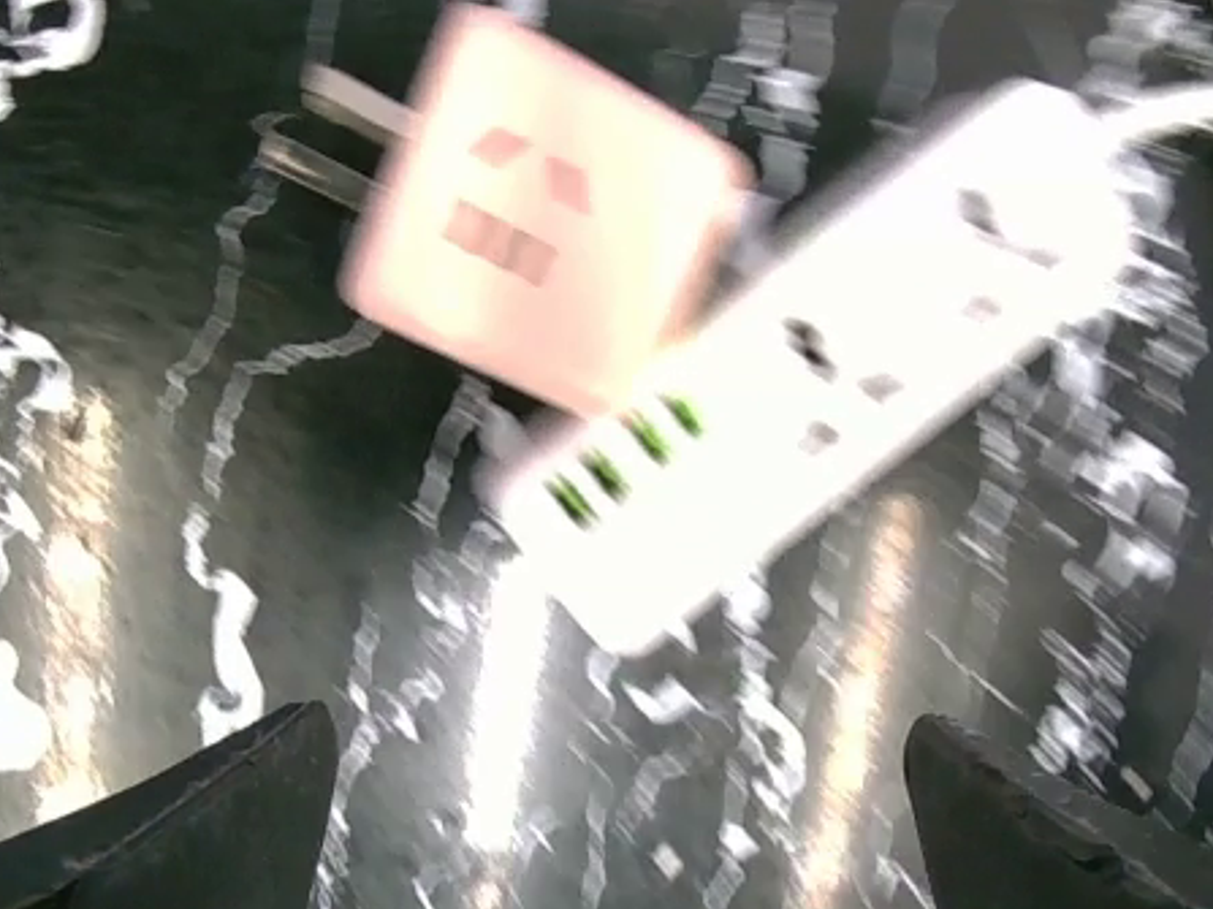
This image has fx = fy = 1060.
The square pink plug is roughly 2.4 inches across.
Of the white strip and the square pink plug, the camera is farther from the white strip.
